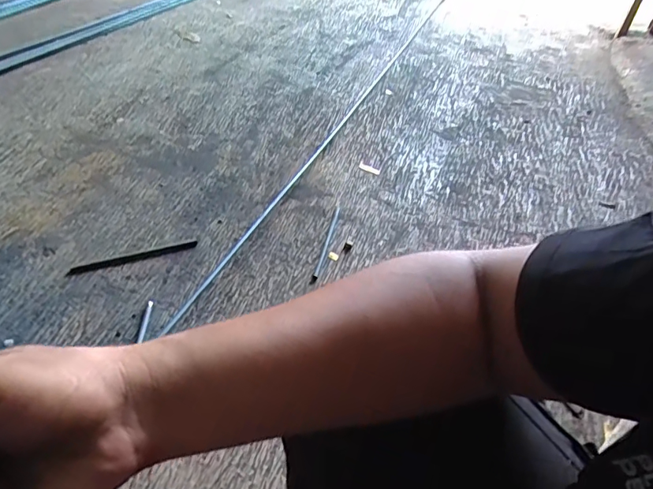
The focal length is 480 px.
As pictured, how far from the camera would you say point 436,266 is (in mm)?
312

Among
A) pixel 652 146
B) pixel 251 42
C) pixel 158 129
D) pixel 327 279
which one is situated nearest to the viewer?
pixel 327 279

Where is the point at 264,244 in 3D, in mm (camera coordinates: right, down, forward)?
(-137, -1, 1070)

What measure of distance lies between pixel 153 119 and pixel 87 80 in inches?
14.50

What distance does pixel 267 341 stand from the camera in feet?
0.857

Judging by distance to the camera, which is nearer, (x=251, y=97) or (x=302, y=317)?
(x=302, y=317)

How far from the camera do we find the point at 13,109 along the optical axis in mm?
1421

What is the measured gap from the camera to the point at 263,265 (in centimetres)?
102.4

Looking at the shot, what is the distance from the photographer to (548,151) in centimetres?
148.7

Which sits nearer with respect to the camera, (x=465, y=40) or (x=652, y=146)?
(x=652, y=146)

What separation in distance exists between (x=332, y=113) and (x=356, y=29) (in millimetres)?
838

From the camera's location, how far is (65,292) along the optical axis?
932 millimetres

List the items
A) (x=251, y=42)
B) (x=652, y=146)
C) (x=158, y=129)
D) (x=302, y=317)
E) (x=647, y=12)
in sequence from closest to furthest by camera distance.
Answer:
(x=302, y=317) → (x=158, y=129) → (x=652, y=146) → (x=251, y=42) → (x=647, y=12)

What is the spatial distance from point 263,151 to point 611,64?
1615mm

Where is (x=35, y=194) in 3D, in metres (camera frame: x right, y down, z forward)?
(-0.686, -0.118, 1.139)

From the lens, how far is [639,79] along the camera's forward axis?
1.885 metres

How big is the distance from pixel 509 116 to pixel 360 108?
495mm

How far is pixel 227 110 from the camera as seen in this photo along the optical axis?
1488mm

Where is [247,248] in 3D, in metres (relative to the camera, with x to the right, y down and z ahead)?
(-0.173, 0.009, 1.054)

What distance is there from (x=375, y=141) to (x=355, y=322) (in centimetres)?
123.8

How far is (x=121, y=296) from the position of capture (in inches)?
36.66

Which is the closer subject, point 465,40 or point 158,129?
point 158,129

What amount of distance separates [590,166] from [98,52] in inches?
67.50
